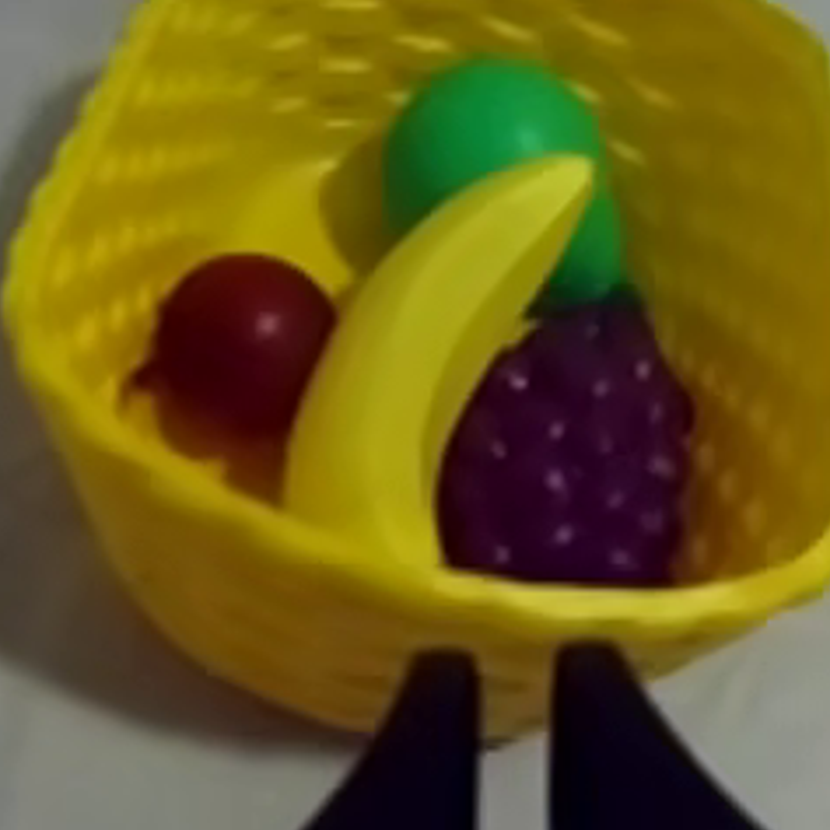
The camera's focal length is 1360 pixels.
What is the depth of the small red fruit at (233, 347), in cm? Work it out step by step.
Physical size ≈ 4.5 cm
Endpoints: (204, 414), (273, 257)
Size in pixels = √((273 − 204)² + (414 − 257)²) = 171 px
Depth = focal length × physical size / size in pixels = 1360 × 4.5 / 171 = 35.8 cm
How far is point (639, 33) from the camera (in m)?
0.40
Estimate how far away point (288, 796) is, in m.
0.32
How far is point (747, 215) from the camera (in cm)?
38.1
